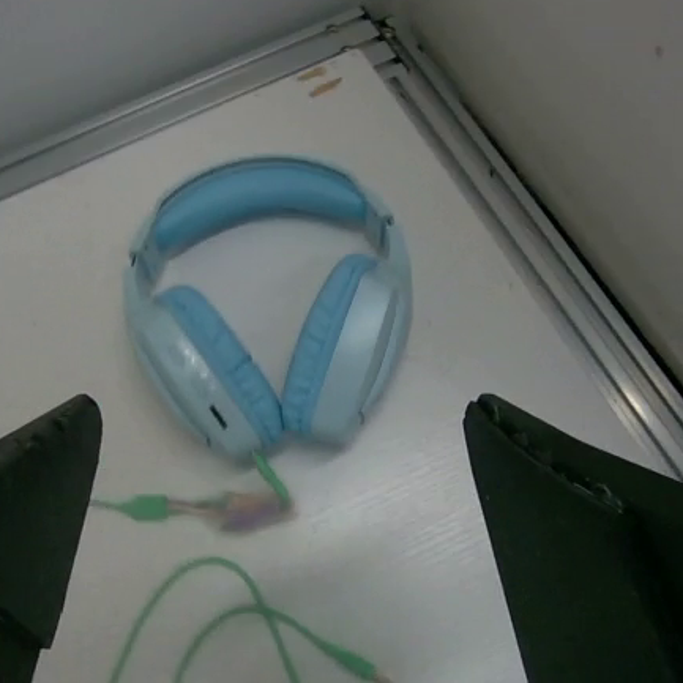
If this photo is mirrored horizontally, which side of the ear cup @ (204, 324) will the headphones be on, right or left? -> left
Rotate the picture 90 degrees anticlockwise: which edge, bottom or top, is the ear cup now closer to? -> bottom
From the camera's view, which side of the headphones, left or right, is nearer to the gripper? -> left
